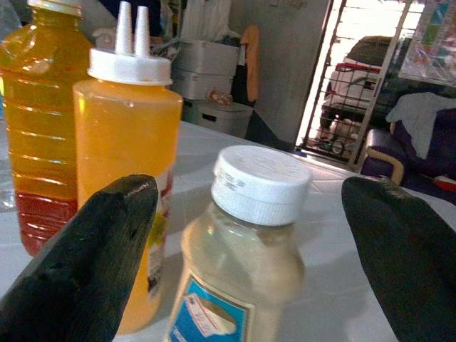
the white screw lid @ <260, 183> width across - 3.7 centimetres
range the white bottle @ <243, 271> to the white screw lid @ <260, 183> - 3.7 centimetres
the white screw lid @ <260, 183> camera range - 10.5 centimetres
